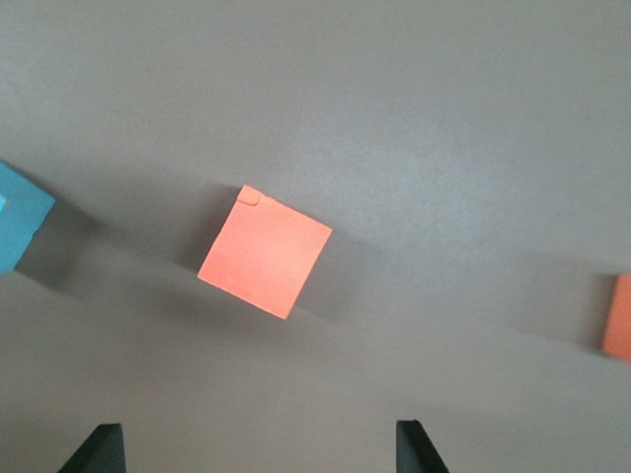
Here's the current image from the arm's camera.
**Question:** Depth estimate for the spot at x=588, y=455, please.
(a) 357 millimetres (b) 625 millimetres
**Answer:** a

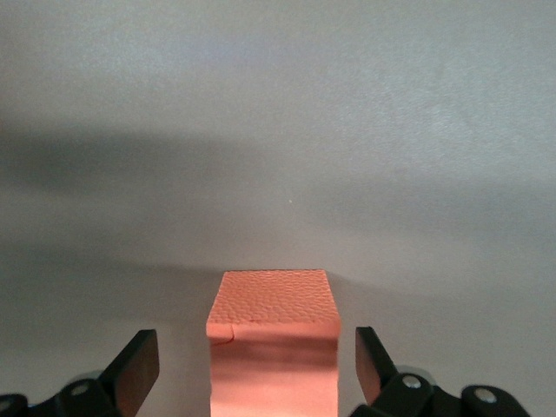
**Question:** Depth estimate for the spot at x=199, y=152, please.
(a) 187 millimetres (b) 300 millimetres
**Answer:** a

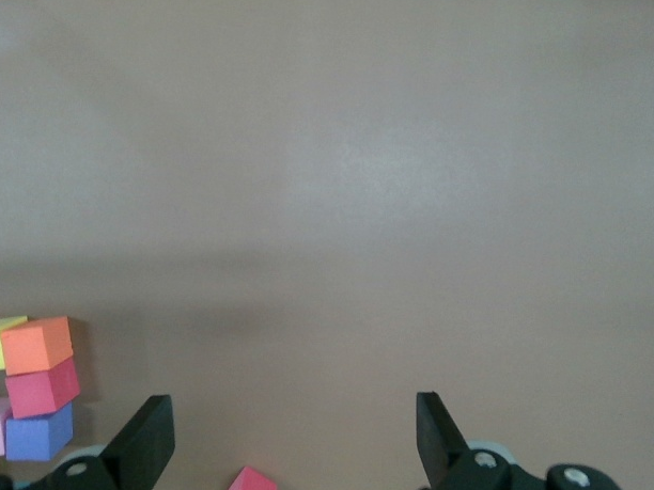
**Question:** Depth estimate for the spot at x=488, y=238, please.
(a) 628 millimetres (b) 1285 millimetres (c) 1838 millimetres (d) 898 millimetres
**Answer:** a

